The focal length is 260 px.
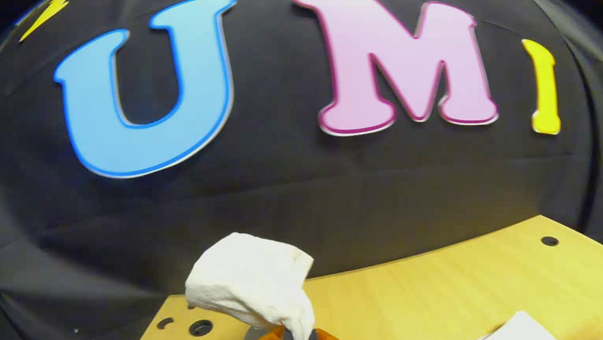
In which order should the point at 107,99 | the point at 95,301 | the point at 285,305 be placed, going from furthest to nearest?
1. the point at 95,301
2. the point at 107,99
3. the point at 285,305

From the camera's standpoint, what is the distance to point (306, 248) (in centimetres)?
43.5

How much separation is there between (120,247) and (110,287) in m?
0.160

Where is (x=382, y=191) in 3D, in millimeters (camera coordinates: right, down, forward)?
(139, 38, 416)

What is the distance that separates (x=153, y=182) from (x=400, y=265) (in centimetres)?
50.3

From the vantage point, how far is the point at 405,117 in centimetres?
37.5

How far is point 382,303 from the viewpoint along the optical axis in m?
0.358

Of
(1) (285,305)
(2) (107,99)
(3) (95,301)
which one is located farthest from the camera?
(3) (95,301)

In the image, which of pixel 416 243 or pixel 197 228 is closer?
pixel 197 228

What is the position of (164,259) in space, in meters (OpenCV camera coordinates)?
(-0.278, 0.189, 0.417)

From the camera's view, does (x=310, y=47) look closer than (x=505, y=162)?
Yes

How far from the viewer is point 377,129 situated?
1.220 feet

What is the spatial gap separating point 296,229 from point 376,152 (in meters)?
0.199

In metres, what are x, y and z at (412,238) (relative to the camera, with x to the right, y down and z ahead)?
(0.227, 0.149, 0.458)

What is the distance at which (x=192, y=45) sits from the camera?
11.47 inches

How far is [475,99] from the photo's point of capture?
0.358 metres

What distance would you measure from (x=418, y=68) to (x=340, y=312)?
0.478 meters

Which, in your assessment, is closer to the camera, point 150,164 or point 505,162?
point 150,164

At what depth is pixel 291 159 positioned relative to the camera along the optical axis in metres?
0.372

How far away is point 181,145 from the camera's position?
326 millimetres

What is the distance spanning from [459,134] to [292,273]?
401 mm

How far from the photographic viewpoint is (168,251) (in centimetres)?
40.9

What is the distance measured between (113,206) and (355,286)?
0.490m
